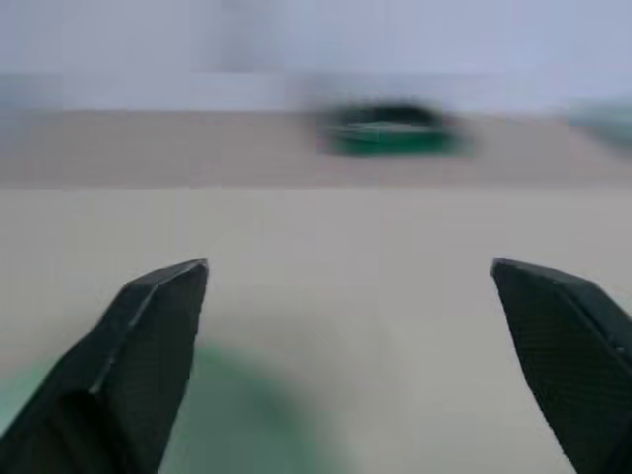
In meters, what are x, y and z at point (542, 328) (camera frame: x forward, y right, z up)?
(0.079, 0.046, -0.018)

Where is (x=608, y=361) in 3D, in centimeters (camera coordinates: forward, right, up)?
(6.1, 4.6, -1.9)

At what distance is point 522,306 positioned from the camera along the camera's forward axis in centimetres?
8.6

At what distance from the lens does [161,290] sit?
0.239 ft

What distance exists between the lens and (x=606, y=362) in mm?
61

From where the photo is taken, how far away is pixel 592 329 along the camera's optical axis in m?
0.064

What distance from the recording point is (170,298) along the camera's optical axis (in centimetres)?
7.7

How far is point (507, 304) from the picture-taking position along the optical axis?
0.312 ft

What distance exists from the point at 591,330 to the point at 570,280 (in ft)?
0.043

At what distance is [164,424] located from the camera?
2.88 inches

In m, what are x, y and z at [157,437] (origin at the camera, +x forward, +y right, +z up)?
(0.070, -0.029, -0.036)

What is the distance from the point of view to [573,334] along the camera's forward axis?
0.068 meters

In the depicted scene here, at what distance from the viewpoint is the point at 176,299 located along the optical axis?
0.079 meters
